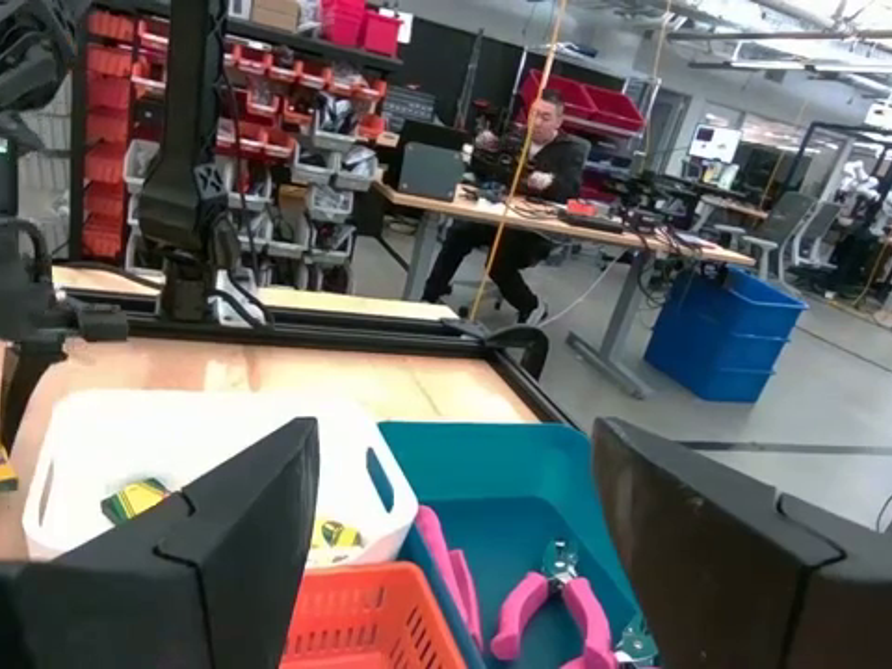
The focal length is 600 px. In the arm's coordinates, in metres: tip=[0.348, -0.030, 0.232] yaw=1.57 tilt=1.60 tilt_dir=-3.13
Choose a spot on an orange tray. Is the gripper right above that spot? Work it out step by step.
Orange tray: pixel (367, 621)
Spot straight below the gripper: below the picture
Offset right in the picture ≈ 0.011 m
Offset up in the picture ≈ 0.160 m
Picture right, in the arm's axes = (cos(yaw), sin(yaw)) = (cos(1.57), sin(1.57)) = (0.001, 1.000)
Picture up, in the arm's axes = (-sin(yaw), cos(yaw)) = (-1.000, 0.001)
Move = offset right · picture right + offset up · picture up = 0.011 · (0.001, 1.000) + 0.160 · (-1.000, 0.001) = (-0.160, 0.011) m
Goal = tip + move = (0.348, -0.030) + (-0.160, 0.011) = (0.188, -0.019) m
Distance to move = √((-0.160)² + 0.011²) = 0.160 m
Lined up (within 0.02 m)? 0.160 ≥ 0.02, so no
